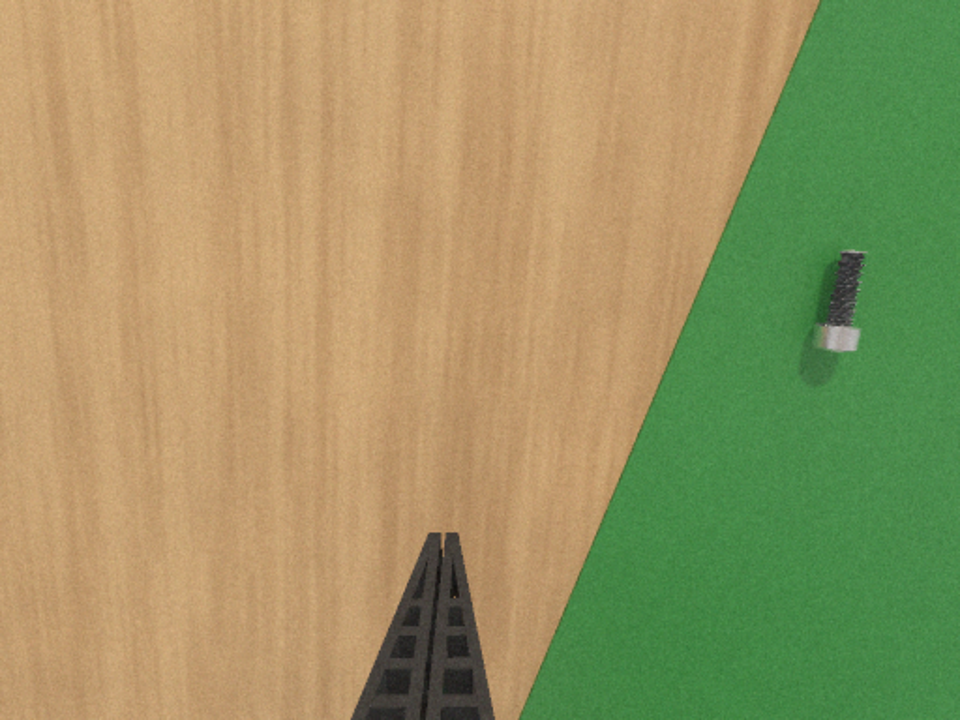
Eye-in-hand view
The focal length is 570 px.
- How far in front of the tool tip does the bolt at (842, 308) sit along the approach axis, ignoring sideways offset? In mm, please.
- The bolt at (842, 308): 10 mm.
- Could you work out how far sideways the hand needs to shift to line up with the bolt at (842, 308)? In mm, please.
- Approximately 92 mm right.
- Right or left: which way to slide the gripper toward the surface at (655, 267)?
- Hmm, right.
